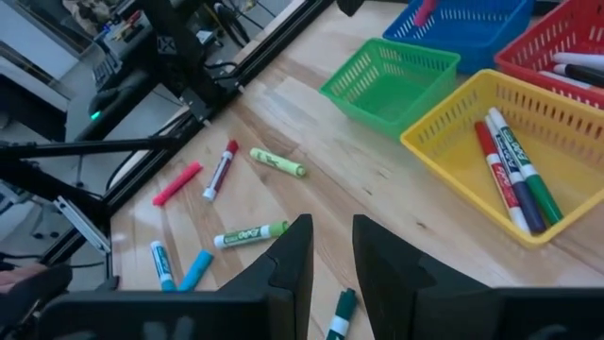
What's the z-distance of the surface at (197, 307) from the camera? Reply in plain English.
=> It's about 3.6 cm away.
What's the z-distance of the surface at (287, 127) from the camera? Reply in plain English.
=> It's about 52.4 cm away.
What's the z-distance of the surface at (21, 127) from the camera? Reply in plain English.
=> It's about 353.5 cm away.
What's the z-distance of the surface at (441, 69) from the camera? Reply in plain English.
=> It's about 36.4 cm away.
What's the z-distance of the surface at (1, 226) from the camera? Reply in plain English.
=> It's about 311.2 cm away.
What's the z-distance of the surface at (528, 265) from the camera? Reply in plain English.
=> It's about 24.6 cm away.
